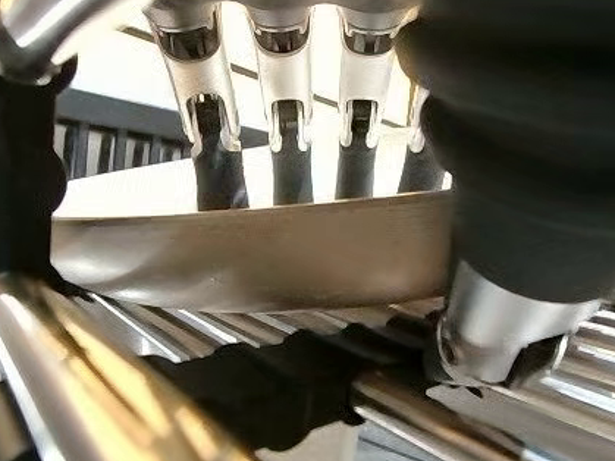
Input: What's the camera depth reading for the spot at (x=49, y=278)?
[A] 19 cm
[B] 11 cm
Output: B
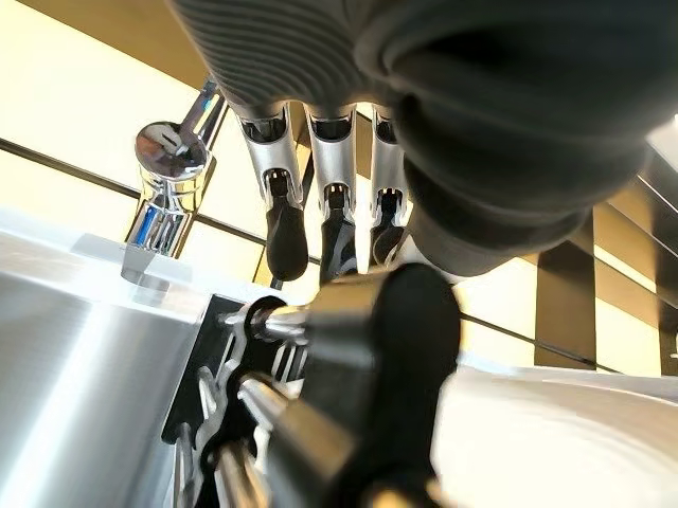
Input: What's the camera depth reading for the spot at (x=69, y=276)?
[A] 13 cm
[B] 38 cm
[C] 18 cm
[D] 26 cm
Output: D
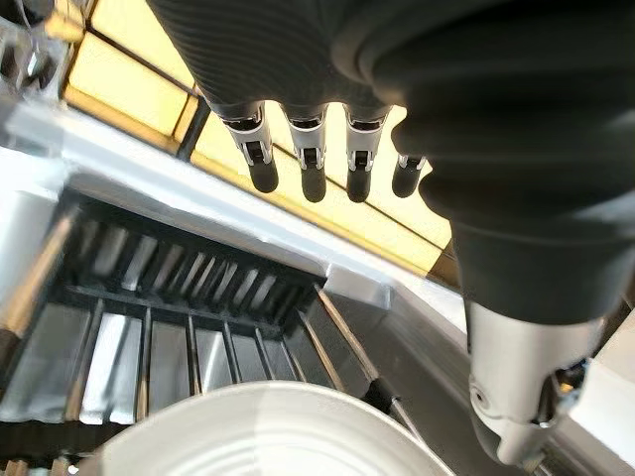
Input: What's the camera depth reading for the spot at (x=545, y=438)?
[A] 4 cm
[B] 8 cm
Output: B
